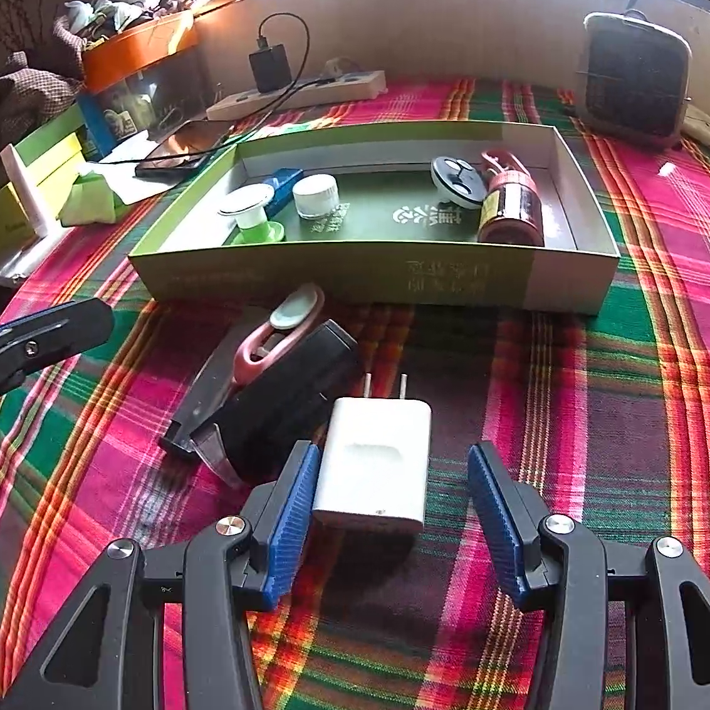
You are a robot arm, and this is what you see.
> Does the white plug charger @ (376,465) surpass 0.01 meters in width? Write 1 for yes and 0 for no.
1
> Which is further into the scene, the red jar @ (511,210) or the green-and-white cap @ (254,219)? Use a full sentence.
When the red jar @ (511,210) and the green-and-white cap @ (254,219) are compared by camera distance, the farther is the green-and-white cap.
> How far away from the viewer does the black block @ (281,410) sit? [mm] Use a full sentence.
The distance between the lens and the black block @ (281,410) is 122 millimeters.
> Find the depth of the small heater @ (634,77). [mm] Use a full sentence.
The small heater @ (634,77) lies at roughly 235 millimeters from the camera.
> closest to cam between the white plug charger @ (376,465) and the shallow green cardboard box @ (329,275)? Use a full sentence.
Looking at the white plug charger @ (376,465) and the shallow green cardboard box @ (329,275), the camera sits closer to the white plug charger.
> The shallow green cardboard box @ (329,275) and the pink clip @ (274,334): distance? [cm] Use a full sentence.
The Euclidean distance from the shallow green cardboard box @ (329,275) to the pink clip @ (274,334) measures 3.8 centimeters.
